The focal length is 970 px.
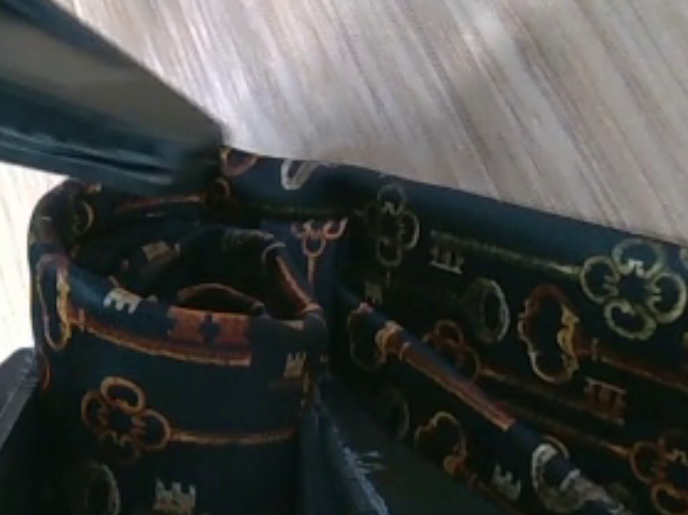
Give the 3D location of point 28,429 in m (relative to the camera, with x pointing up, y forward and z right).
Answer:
(-0.020, 0.109, -0.037)

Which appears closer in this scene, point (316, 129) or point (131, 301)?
point (131, 301)

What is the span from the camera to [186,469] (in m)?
0.11

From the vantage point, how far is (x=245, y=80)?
17.2cm

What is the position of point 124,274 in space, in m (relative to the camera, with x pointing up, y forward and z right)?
(-0.002, 0.131, -0.031)

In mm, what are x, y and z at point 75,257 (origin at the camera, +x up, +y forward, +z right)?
(0, 126, -36)

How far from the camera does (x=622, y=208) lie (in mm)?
119

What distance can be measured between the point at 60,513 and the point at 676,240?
0.255 ft

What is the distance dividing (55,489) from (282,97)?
3.14 inches

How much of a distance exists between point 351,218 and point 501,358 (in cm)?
3.2

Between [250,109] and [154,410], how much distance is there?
7.9 centimetres

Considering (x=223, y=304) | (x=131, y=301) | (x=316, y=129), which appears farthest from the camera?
(x=316, y=129)

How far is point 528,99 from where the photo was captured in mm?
128

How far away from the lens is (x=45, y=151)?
0.311ft

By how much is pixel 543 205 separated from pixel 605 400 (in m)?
0.03

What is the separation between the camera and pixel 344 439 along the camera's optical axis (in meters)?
0.11

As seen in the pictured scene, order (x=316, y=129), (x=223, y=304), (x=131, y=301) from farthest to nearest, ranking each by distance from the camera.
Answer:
1. (x=316, y=129)
2. (x=223, y=304)
3. (x=131, y=301)

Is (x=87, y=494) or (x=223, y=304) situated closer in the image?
(x=87, y=494)

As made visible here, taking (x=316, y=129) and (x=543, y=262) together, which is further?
(x=316, y=129)

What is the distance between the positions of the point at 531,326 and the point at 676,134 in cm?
2.8

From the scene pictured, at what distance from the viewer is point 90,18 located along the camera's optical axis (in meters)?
0.21

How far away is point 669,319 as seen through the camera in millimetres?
110

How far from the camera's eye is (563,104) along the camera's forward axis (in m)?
0.12
